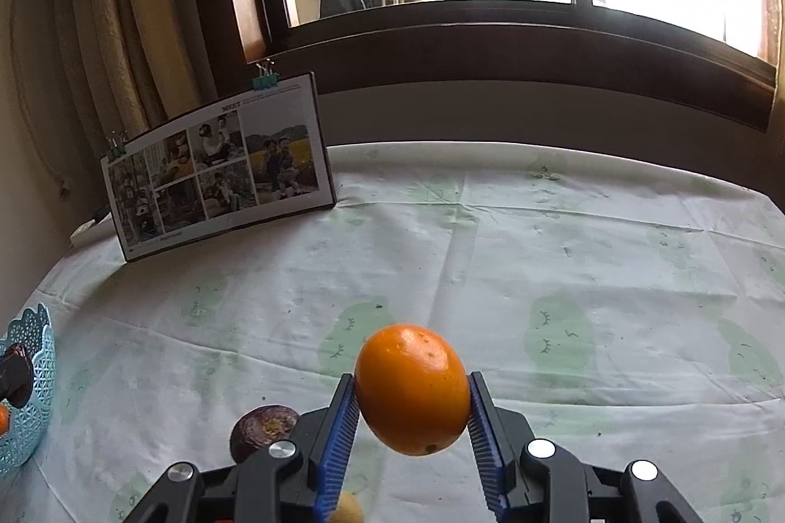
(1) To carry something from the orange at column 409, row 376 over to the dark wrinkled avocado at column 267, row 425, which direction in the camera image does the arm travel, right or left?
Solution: left
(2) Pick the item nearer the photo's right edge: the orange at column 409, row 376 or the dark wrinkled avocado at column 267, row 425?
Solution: the orange
